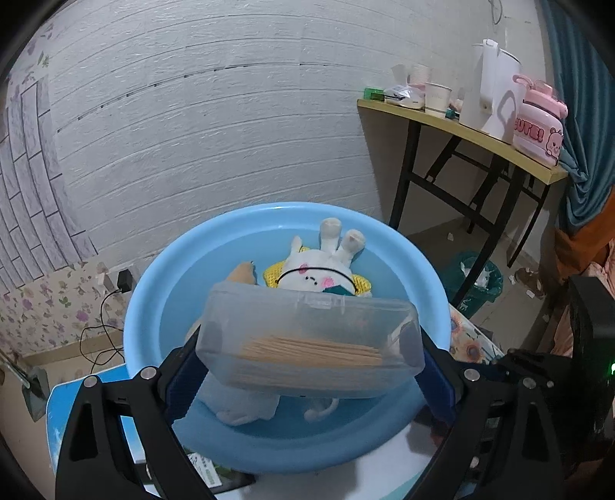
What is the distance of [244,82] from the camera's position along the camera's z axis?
1.489ft

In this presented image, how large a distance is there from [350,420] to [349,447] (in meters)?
0.030

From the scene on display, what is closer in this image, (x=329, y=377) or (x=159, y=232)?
(x=329, y=377)

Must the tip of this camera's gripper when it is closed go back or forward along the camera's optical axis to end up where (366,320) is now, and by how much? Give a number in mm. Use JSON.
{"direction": "back", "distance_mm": 37}

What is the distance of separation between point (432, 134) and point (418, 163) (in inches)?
5.95

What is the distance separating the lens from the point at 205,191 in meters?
0.594

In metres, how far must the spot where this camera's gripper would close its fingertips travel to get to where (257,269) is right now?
0.148

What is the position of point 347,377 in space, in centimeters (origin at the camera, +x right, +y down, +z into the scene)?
(1.6, 5.0, 8.7)

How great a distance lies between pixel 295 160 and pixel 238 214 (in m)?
0.476

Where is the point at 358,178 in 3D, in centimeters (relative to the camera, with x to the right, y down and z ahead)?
(17.5, -28.4, 80.2)

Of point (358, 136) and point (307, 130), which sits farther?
point (358, 136)

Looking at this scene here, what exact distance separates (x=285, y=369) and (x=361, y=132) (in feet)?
2.555

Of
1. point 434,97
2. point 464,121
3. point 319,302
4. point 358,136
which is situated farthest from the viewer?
point 358,136

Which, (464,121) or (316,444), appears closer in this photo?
(316,444)

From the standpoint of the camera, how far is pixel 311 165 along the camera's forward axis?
69.4cm

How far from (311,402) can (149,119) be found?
2.086 ft

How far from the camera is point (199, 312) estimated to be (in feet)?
0.716

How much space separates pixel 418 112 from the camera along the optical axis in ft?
1.442

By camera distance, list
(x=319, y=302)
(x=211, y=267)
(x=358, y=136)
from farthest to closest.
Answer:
(x=358, y=136) → (x=211, y=267) → (x=319, y=302)

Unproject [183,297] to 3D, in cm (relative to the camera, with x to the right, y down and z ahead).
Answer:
(-12.3, 4.0, 20.5)

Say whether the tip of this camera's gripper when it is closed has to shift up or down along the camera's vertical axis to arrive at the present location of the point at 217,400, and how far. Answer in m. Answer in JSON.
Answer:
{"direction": "down", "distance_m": 0.056}

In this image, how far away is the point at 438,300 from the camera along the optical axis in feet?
0.511

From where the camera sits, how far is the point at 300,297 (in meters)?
0.103

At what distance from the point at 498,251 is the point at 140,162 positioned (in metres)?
1.844

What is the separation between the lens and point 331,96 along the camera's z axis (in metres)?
0.570

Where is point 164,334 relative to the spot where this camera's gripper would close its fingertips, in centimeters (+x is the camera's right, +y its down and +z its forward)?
(-12.1, 3.0, 3.3)

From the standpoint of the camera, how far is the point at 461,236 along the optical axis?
1.302 meters
